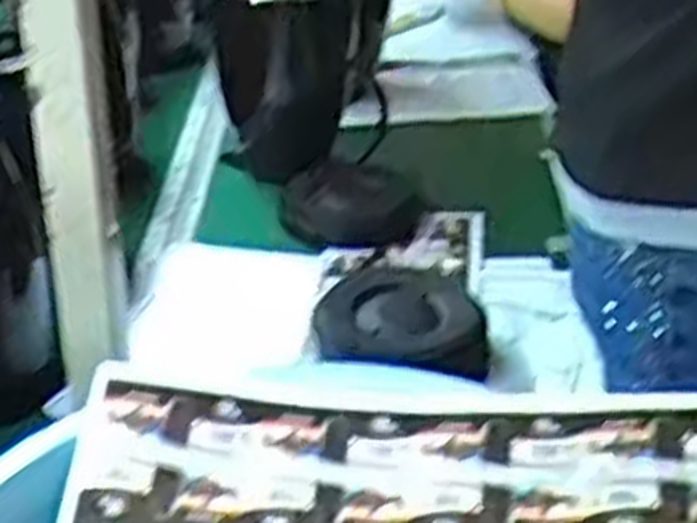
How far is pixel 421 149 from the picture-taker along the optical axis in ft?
4.251

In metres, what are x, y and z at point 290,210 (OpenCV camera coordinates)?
(-0.052, -0.046, 1.126)

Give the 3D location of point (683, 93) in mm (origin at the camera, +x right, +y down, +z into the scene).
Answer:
(233, -117, 898)

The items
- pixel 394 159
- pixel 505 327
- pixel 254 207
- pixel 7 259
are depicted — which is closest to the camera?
pixel 7 259

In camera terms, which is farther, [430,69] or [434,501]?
[430,69]

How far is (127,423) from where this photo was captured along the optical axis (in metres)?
0.637

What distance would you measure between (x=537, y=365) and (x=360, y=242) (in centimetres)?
23.6

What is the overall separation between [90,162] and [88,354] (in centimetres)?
11.6

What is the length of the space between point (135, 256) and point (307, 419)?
454 mm

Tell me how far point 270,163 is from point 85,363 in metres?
0.494

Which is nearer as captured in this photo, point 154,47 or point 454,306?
point 454,306

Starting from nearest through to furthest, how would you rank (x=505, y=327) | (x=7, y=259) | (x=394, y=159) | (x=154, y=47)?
(x=7, y=259) < (x=505, y=327) < (x=394, y=159) < (x=154, y=47)

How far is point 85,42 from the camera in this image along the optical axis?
648 mm

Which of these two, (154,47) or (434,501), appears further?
(154,47)

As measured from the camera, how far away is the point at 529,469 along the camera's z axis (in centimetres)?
62.8

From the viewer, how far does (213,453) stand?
0.637 meters

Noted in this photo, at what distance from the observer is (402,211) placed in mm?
1140

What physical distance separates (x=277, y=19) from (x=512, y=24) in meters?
0.471

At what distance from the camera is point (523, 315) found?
995 millimetres

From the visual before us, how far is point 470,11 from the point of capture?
1.526m

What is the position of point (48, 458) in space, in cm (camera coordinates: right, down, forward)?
(-14.6, 9.6, 60.7)

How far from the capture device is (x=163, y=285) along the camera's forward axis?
1.011 meters

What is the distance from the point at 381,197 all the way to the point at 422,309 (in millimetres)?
242
